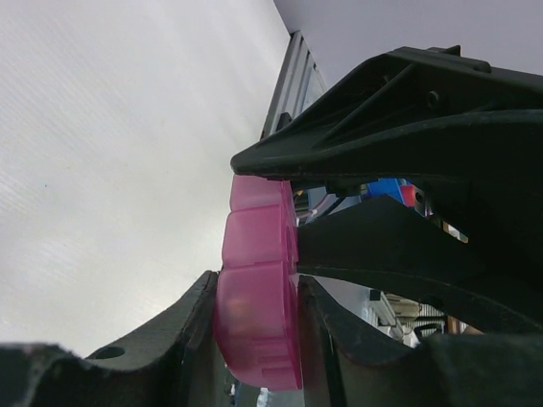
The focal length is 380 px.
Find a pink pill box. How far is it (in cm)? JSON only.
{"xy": [256, 312], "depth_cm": 11.4}
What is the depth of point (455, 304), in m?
0.143
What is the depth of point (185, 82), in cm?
39.5
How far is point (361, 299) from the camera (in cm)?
83.9
